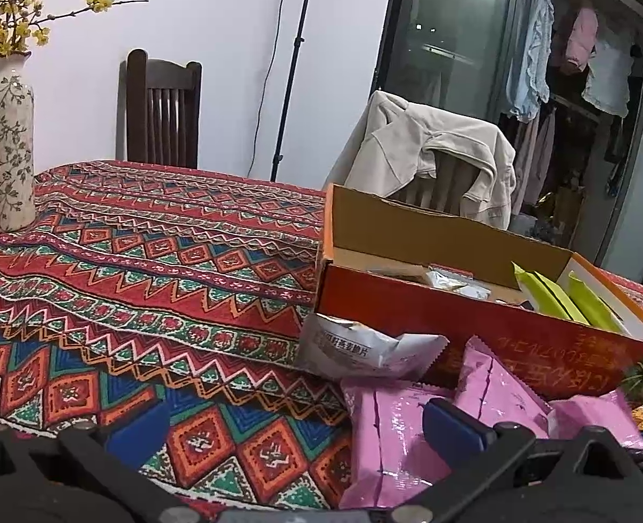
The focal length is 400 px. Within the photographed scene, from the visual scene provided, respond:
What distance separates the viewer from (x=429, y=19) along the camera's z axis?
175.5 cm

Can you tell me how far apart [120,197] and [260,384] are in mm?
380

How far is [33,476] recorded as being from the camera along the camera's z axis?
5.5cm

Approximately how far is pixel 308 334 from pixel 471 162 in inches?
43.95

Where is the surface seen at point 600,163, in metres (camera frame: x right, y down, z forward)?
(2.781, -1.050, 3.169)

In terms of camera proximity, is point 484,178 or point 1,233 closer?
point 1,233

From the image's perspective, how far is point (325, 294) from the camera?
22.4cm

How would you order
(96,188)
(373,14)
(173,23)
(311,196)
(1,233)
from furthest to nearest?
(373,14) > (173,23) > (311,196) > (96,188) > (1,233)

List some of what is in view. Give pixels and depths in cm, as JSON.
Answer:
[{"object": "beige jacket", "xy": [389, 148], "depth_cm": 115.2}, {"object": "floral vase", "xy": [5, 146], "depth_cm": 29.2}, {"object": "bench", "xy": [99, 267], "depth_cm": 30.0}]

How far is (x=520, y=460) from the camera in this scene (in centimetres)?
7.5

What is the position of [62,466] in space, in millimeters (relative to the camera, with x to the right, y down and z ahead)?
(-62, 48, 71)

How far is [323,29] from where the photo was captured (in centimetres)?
161.5

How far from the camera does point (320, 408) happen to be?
21.1 cm

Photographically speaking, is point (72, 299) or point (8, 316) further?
point (72, 299)

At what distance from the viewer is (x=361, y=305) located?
225mm

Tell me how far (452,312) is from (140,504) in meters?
0.20

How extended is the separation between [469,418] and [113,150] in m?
0.84

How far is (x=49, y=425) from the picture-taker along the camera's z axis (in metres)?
0.14
